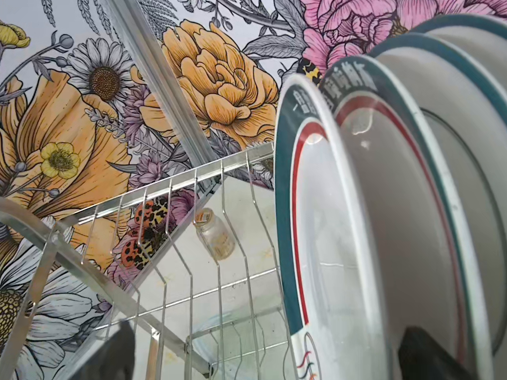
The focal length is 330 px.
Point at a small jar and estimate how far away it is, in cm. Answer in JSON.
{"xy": [217, 238], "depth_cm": 56.6}
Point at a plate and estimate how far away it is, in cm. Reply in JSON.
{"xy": [311, 277], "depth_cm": 19.7}
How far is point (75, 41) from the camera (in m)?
0.502
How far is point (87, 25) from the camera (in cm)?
51.3
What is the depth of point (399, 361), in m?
0.094
